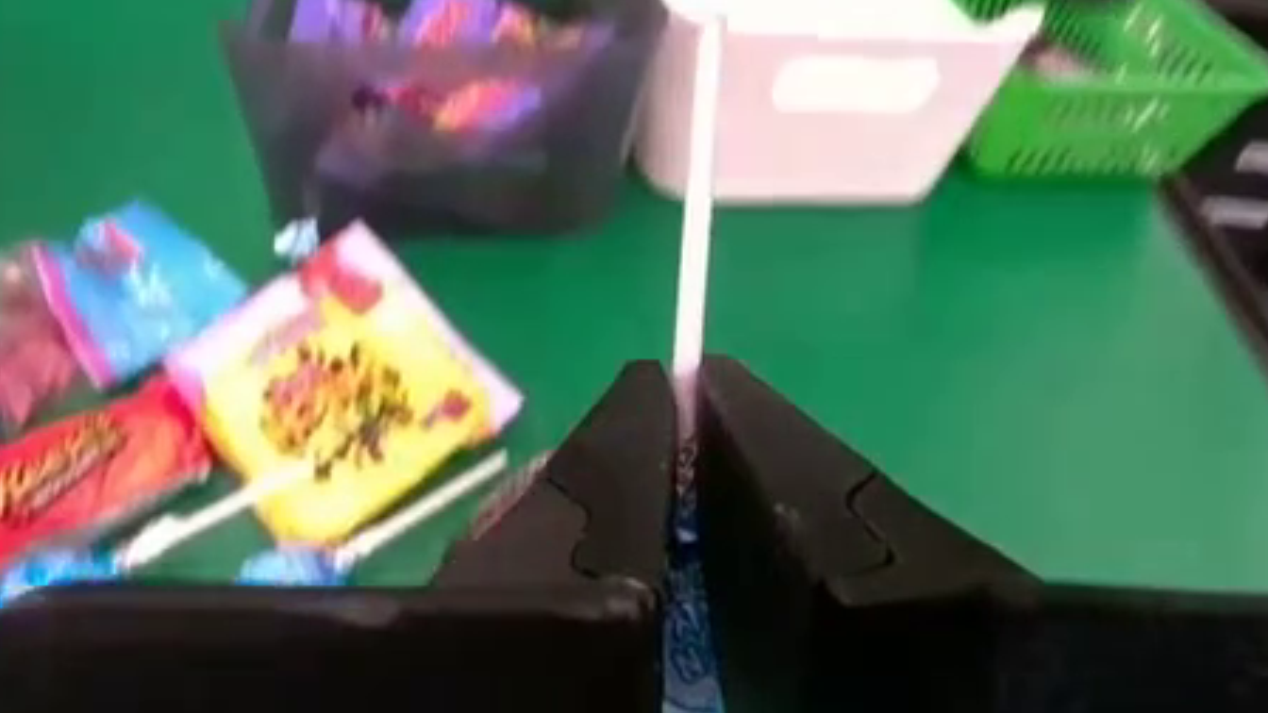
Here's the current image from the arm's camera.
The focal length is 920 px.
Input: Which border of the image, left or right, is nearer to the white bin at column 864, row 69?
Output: right
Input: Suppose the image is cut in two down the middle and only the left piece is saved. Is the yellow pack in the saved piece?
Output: yes
